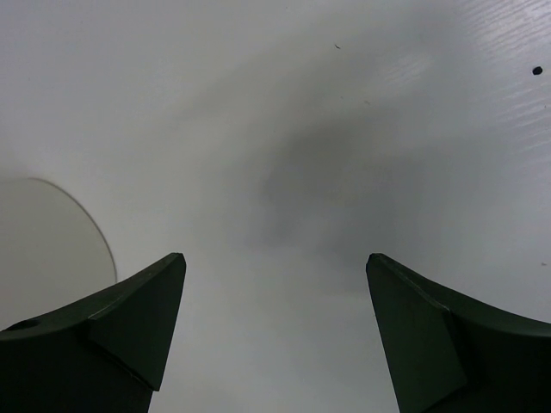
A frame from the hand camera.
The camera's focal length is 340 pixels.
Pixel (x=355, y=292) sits 23.2 centimetres from the camera.
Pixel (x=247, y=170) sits 22.7 centimetres from the camera.
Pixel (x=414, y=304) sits 9.6 centimetres from the camera.
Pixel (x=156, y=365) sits 11.5 centimetres from the camera.
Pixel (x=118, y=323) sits 8.9 centimetres from the camera.
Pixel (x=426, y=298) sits 9.0 centimetres from the camera.
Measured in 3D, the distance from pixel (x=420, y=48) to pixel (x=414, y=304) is 12.6 centimetres.
